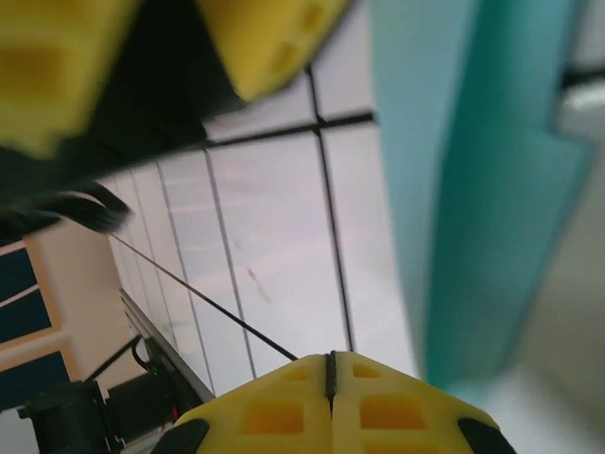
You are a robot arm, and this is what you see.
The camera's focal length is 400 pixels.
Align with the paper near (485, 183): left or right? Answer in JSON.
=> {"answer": "right"}
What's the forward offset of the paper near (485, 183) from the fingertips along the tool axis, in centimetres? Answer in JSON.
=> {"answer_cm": 1.1}
